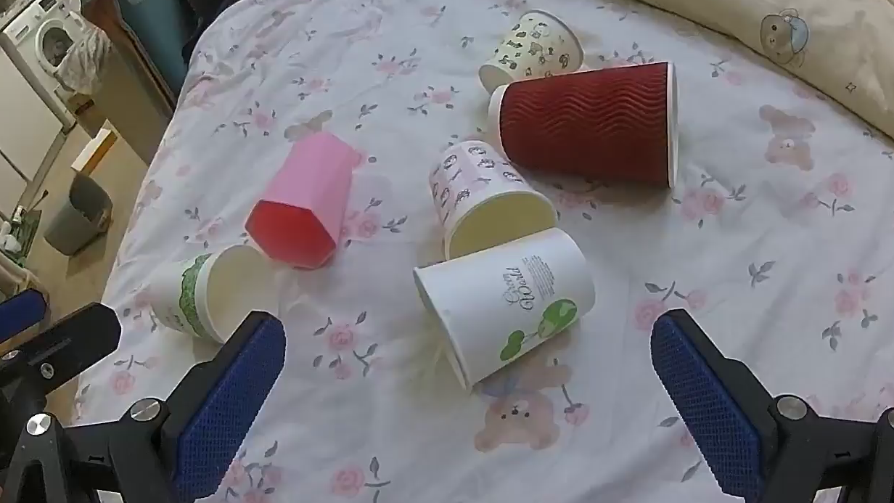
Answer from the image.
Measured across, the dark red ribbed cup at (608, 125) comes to 7.0 cm.
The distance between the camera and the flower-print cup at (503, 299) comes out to 20.7 cm.
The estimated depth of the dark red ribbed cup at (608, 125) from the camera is 26.6 cm.
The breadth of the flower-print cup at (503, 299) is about 5.5 cm.
